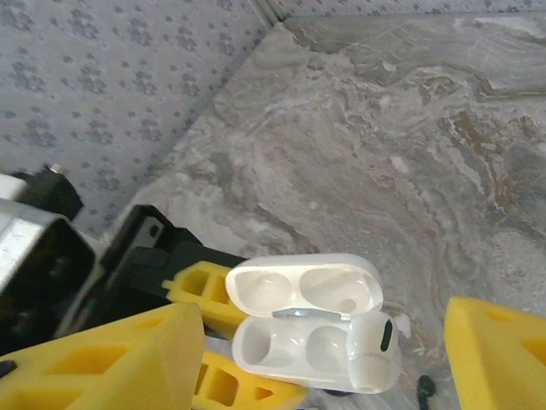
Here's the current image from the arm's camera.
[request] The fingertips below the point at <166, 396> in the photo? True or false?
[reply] false
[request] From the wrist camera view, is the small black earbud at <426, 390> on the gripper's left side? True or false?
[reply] false
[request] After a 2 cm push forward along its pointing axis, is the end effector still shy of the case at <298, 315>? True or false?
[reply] true
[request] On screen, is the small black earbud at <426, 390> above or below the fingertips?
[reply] below
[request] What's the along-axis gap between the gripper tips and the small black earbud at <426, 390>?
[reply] 0.128 m
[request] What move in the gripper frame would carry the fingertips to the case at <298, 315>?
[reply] left: 0.008 m, down: 0.034 m and forward: 0.034 m
